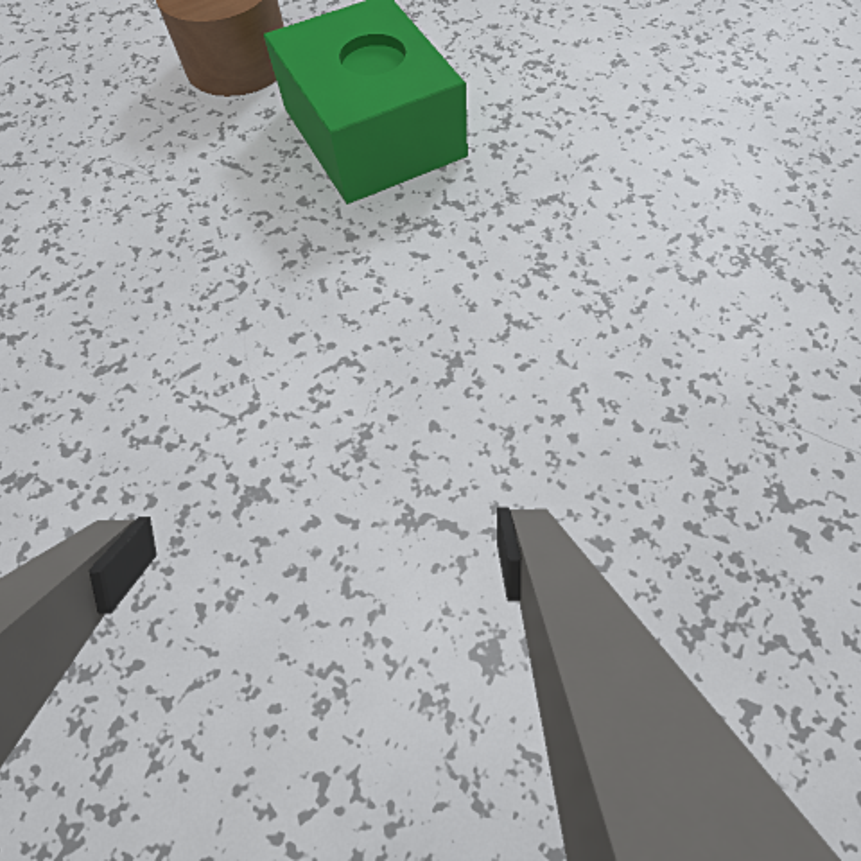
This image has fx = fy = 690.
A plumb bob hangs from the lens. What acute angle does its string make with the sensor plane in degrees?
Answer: 61°
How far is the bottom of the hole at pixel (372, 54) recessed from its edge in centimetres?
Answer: 0.4cm
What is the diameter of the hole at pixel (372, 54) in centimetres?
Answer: 2.3cm
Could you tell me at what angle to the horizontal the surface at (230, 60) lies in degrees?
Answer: 90°
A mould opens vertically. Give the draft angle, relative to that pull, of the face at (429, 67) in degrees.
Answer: 90°
